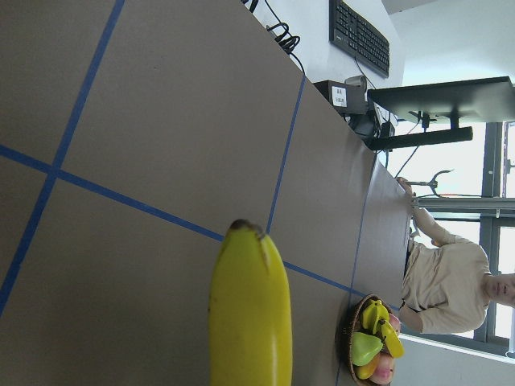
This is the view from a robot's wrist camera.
What's the actual width across the green fruit near (367,345) (centimetres)? A rough figure will do. Number only.
7
Let me check the distance from the wicker basket near (349,326) to the green fruit near (367,345). (Unit: centimetres) A rough figure will do. Number only.
6
